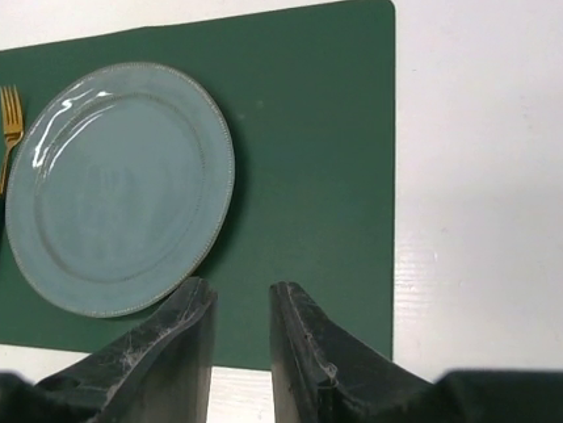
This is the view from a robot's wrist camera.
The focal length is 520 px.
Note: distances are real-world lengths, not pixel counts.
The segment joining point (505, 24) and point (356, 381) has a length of thirty-nine centimetres.
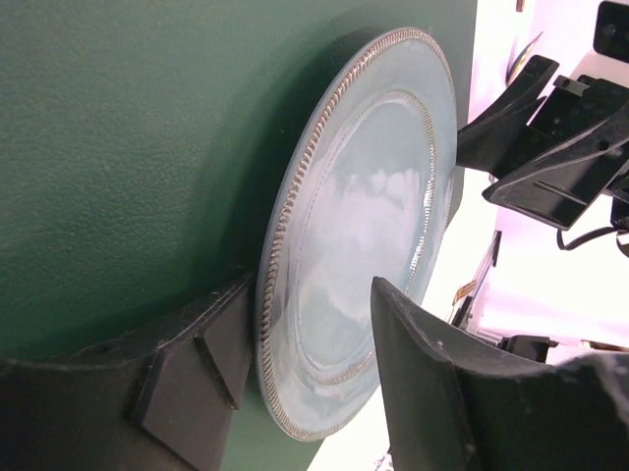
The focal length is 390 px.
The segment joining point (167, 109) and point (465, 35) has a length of twenty-eight centimetres.
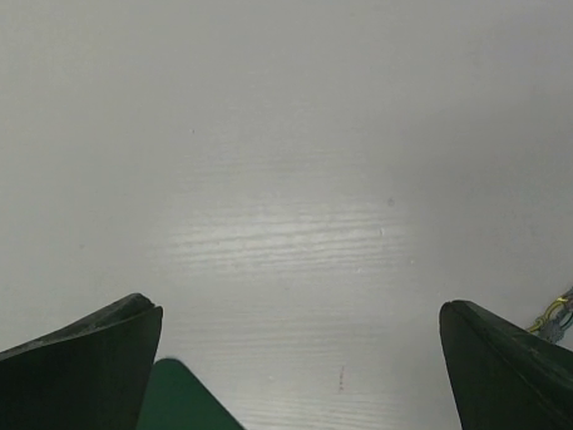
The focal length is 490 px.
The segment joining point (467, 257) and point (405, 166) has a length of seven centimetres.
